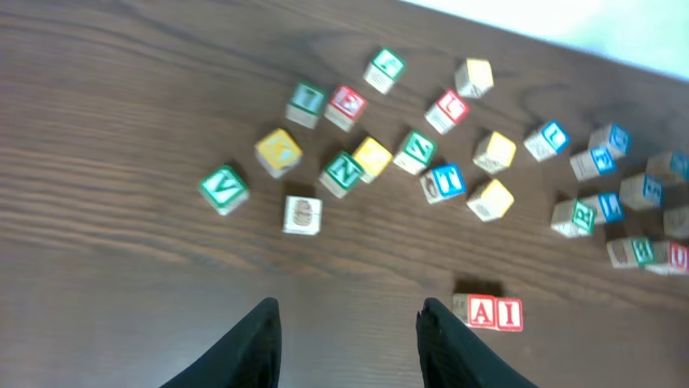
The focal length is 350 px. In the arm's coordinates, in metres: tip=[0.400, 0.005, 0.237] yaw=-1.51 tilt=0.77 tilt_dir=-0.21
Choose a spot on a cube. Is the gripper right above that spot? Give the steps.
Cube: at (223, 189)
Spot straight below the gripper: (277, 302)
Error right in the image ≈ -0.055 m
Error up in the image ≈ 0.095 m
Image right, in the arm's axes = (cos(yaw), sin(yaw)) = (cos(-1.51), sin(-1.51)) = (0.061, -0.998)
Image up, in the arm's axes = (-sin(yaw), cos(yaw)) = (0.998, 0.061)
Move = error right * image right + error up * image up = -0.055 * (0.061, -0.998) + 0.095 * (0.998, 0.061) = (0.091, 0.061) m
Goal = tip + move = (0.400, 0.005) + (0.091, 0.061) = (0.491, 0.066) m
Distance to move = sqrt(0.091^2 + 0.061^2) = 0.110 m
Lined up (within 0.02 m)? 0.110 >= 0.02, so no
